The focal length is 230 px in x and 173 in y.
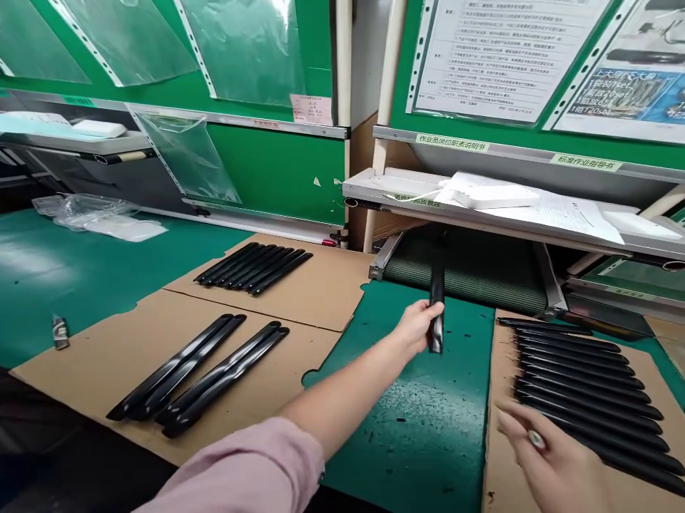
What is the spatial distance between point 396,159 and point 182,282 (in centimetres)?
71.6

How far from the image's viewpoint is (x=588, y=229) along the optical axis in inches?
11.71

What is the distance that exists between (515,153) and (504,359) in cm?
56.7

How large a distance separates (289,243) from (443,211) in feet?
1.93

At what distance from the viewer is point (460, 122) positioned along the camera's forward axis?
388mm

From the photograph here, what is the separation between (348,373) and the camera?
12.43 inches

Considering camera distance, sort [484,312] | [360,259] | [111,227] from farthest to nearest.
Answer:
1. [111,227]
2. [360,259]
3. [484,312]

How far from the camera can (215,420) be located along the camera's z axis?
41.2 centimetres

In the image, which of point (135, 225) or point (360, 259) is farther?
point (135, 225)

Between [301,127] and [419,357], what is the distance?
2.385ft

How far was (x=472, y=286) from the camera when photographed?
0.55 meters

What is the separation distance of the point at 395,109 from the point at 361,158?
0.596ft

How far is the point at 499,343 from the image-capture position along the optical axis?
1.575 ft

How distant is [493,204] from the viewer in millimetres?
344

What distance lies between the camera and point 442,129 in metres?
0.41

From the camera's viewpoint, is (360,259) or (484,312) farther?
(360,259)

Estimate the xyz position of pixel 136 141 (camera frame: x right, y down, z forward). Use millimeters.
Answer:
(-566, -433, 745)

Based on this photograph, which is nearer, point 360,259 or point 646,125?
point 646,125

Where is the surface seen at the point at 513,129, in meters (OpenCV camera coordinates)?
(0.306, -0.303, 0.357)

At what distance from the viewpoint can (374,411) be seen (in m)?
0.40

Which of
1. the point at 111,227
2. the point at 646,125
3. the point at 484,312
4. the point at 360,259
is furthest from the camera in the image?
the point at 111,227

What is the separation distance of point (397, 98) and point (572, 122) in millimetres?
299

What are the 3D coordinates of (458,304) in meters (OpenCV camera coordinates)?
(0.320, 0.175, 0.579)
